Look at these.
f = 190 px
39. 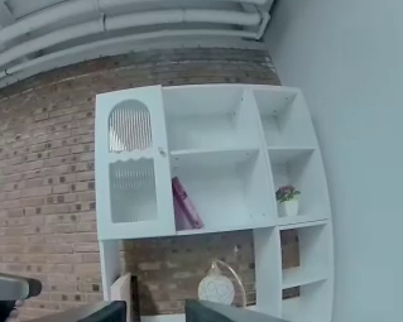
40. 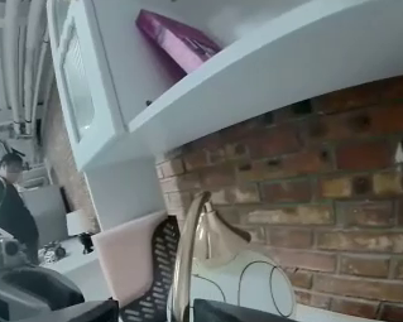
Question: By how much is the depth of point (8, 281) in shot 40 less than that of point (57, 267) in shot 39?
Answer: 0.658 m

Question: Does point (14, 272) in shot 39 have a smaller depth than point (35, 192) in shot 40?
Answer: yes

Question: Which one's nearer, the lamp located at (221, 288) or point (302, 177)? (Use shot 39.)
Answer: the lamp located at (221, 288)

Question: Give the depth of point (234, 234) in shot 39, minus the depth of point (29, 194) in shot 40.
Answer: -0.760 m

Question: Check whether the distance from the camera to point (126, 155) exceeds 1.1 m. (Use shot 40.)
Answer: no

